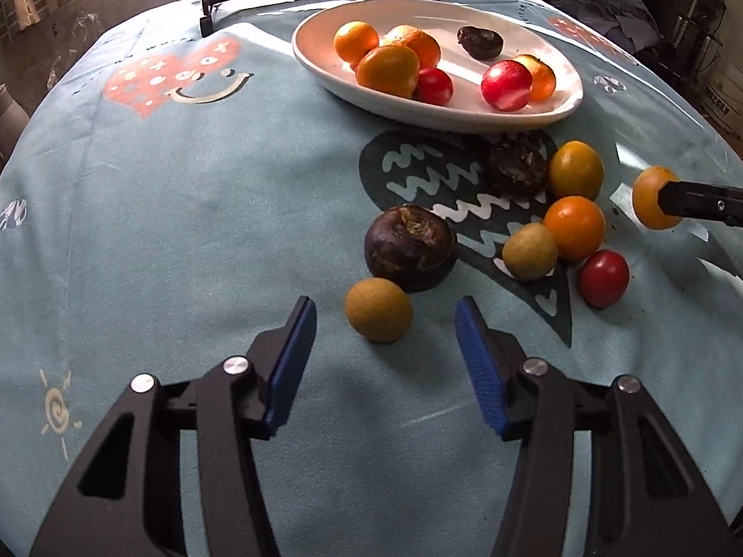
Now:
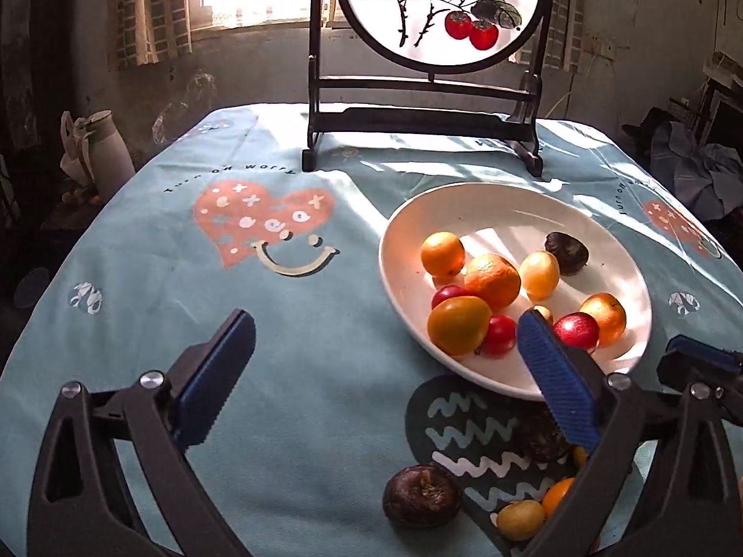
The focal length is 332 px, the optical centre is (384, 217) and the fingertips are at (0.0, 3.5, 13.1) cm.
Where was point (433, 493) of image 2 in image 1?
[420, 229]
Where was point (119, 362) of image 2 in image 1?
[52, 249]
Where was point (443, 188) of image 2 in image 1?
[344, 3]
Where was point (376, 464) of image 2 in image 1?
[344, 229]
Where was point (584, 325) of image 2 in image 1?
[515, 69]
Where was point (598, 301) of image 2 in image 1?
[524, 58]
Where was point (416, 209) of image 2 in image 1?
[321, 20]
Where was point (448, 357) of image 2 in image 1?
[389, 98]
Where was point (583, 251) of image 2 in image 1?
[498, 38]
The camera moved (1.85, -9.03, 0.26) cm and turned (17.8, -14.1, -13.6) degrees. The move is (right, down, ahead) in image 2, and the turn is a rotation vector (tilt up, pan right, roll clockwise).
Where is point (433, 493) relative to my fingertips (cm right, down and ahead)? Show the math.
Same point in image 1: (420, 229)
Lens distortion: too large to triangulate
Estimated depth ≈ 13.0 cm
Right of the camera ≈ 2.6 cm
Down from the camera ≈ 14.7 cm
Offset = (right, down, depth) − fingertips = (2.6, 14.7, 13.0) − (0.0, 3.5, 13.1) = (2.6, 11.2, -0.1) cm
Would the fingertips close on that exact spot? no
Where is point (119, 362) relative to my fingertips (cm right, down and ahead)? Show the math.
Same point in image 1: (52, 249)
Lens distortion: too large to triangulate
Estimated depth ≈ 17.4 cm
Right of the camera ≈ -20.4 cm
Down from the camera ≈ 11.1 cm
Offset = (right, down, depth) − fingertips = (-20.4, 11.1, 17.4) − (0.0, 3.5, 13.1) = (-20.4, 7.6, 4.3) cm
Would the fingertips close on that exact spot? no
